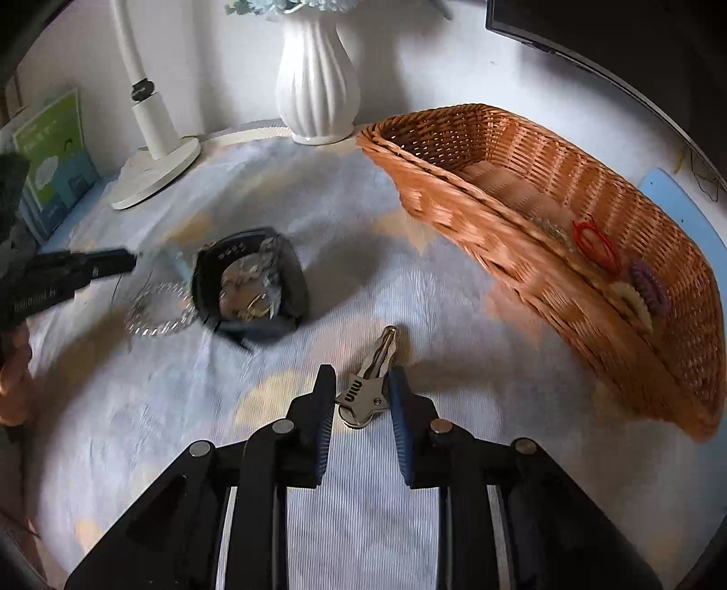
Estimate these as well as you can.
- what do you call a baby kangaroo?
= a joey
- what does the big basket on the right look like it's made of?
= it looks like it's made of woven wicker or a similar rattan-style material.
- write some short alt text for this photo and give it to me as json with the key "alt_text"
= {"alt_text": "black gripper jaws around a small hair clip on a patterned tablecloth, beside a wicker basket"}
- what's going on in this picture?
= a robot gripper is closing around a small hair clip on a cloth-covered table, with a basket holding a few hair ties, a dark container of small items, a vase and a lamp base around it.
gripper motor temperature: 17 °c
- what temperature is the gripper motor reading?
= the gripper motor is reading 17 °c.
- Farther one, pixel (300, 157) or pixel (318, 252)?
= pixel (300, 157)
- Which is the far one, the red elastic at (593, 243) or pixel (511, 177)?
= pixel (511, 177)
